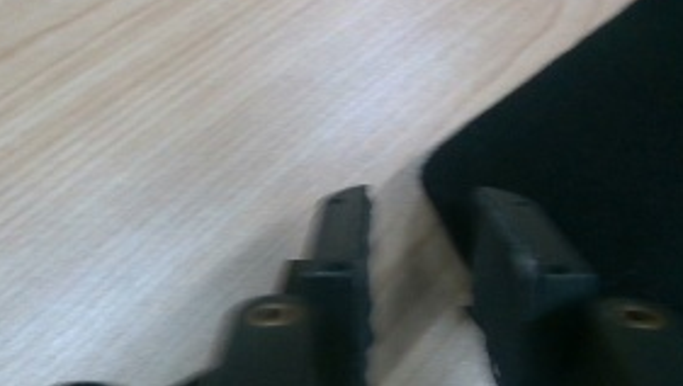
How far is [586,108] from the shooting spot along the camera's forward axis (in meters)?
0.146

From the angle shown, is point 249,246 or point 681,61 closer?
point 249,246

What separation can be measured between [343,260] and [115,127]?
8.7 centimetres

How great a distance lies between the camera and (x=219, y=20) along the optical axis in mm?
153

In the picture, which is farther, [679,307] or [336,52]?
[336,52]

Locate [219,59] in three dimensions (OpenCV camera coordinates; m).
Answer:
(-0.033, -0.036, 0.148)

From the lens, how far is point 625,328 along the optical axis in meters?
0.066

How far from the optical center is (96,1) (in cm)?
15.3

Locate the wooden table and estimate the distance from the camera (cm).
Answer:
[103,81], 14.4 cm

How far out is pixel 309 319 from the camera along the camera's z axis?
0.073 meters

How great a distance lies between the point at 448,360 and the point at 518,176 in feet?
0.162

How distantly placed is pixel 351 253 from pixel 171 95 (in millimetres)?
84

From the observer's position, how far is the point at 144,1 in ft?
0.505

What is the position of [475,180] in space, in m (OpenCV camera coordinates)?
(0.035, -0.003, 0.137)

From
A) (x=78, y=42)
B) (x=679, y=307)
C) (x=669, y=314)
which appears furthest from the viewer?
(x=78, y=42)

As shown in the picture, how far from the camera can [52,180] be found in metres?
0.133

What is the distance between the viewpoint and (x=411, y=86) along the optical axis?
0.147 meters

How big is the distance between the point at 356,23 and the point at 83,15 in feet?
0.246
